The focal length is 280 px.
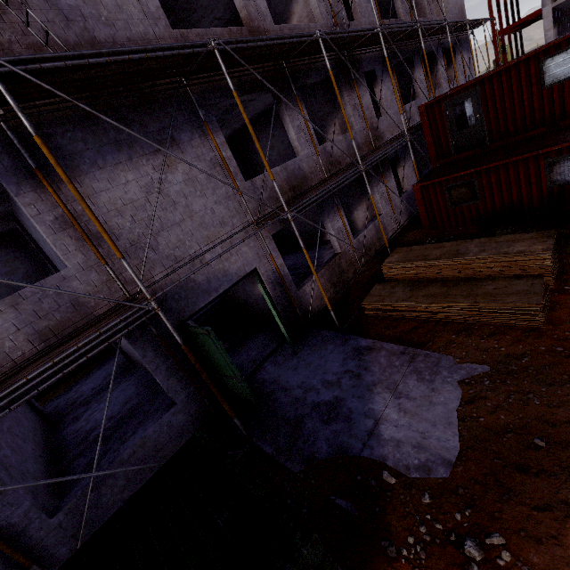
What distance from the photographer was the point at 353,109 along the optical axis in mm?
12359

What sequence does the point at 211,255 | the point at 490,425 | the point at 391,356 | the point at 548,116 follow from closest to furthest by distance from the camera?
the point at 490,425 < the point at 391,356 < the point at 211,255 < the point at 548,116

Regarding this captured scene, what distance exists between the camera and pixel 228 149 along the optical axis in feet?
27.1

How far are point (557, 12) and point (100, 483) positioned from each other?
175 ft

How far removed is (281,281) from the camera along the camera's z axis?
955 centimetres

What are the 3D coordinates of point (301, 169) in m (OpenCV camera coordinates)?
(0.59, -4.14, 10.23)

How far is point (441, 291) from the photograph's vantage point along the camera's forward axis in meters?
7.87

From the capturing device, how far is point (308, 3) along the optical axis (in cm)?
1141

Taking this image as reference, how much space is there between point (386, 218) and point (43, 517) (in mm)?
15042

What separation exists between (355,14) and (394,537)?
18230mm

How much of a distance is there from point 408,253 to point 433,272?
4.06ft

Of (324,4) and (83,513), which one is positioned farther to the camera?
(324,4)

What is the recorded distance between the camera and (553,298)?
269 inches

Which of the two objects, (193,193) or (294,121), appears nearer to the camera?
(193,193)

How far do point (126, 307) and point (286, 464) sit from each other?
453cm

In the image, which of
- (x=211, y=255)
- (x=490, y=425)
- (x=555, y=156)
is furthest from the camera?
(x=555, y=156)

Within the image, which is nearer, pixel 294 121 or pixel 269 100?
pixel 294 121

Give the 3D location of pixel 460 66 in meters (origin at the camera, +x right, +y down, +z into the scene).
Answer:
(13.17, -16.46, 21.45)

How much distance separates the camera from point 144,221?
676 centimetres

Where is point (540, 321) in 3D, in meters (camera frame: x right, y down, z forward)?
(5.46, 0.79, 6.10)

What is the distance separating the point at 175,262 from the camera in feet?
23.7

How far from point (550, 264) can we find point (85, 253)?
1050 cm

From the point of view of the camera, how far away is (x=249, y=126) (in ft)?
21.8
